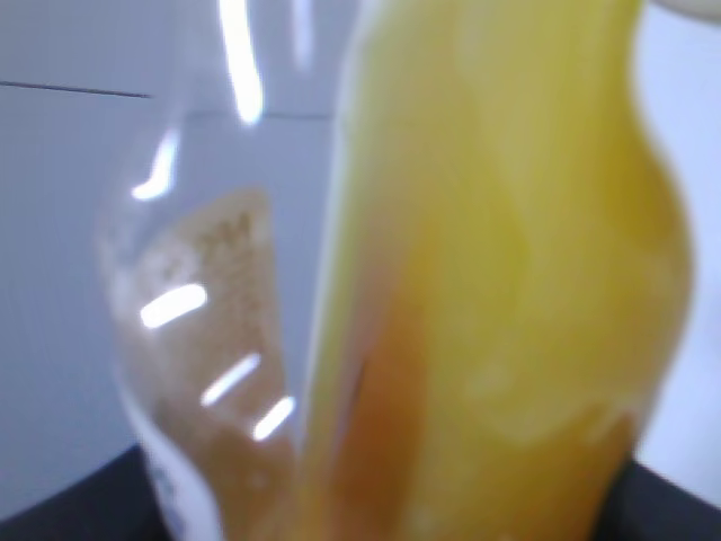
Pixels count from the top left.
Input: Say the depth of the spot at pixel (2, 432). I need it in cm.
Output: Looks like 37.4 centimetres.
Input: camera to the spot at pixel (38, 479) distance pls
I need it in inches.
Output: Close to 14.9 inches.
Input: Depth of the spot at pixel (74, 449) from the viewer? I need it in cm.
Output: 38.8 centimetres from the camera.
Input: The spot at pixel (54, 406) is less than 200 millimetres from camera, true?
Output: no
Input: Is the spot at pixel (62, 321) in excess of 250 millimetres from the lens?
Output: yes
